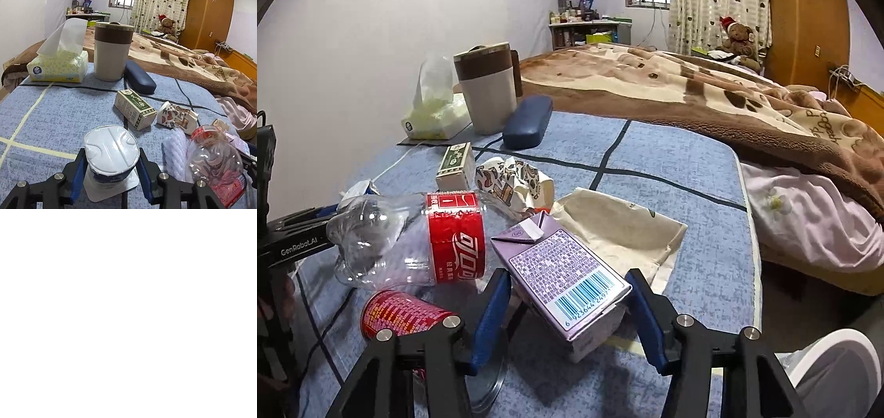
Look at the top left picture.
Which of the point at [52, 70] or the yogurt cup at pixel [111, 157] is the shorter distance from the camera? Reply in plain English.
=> From the camera's viewpoint, the closer of the point at [52, 70] and the yogurt cup at pixel [111, 157] is the yogurt cup at pixel [111, 157].
How far is the blue checked counter at pixel [39, 121] to the yogurt cup at pixel [111, 157]? Reply in plain English.
=> The straight-line distance between the blue checked counter at pixel [39, 121] and the yogurt cup at pixel [111, 157] is 144 millimetres.
How far away from the viewer does the blue checked counter at pixel [39, 121] sit? Reply in plain English.
=> The blue checked counter at pixel [39, 121] has a depth from the camera of 164 millimetres.
Depth of the white square card at pixel [130, 184] from the viewer? Reply in plain English.
=> Relative to the camera, the white square card at pixel [130, 184] sits at a depth of 125 millimetres.
